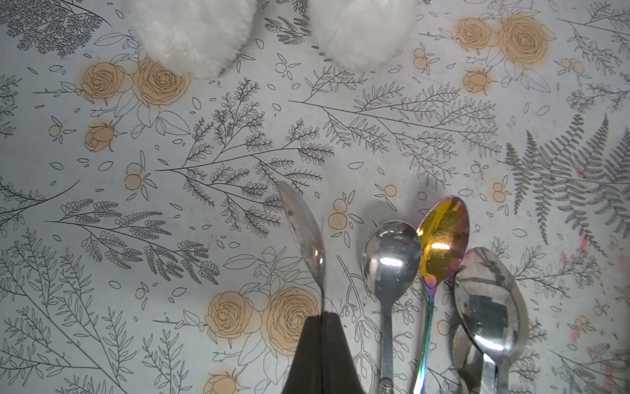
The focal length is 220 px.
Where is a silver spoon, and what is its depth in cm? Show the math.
Location: (491, 305)
Edge pixels: (465, 328), (526, 310)
Apparent size = √((526 - 465)² + (328 - 310)²) = 64 px
True size ≈ 4.1 cm
Depth = focal length × true size / apparent size = 220 × 4.1 / 64 = 14.1 cm
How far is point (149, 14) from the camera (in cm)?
11.8
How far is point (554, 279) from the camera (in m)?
0.15
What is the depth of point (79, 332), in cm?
13.3
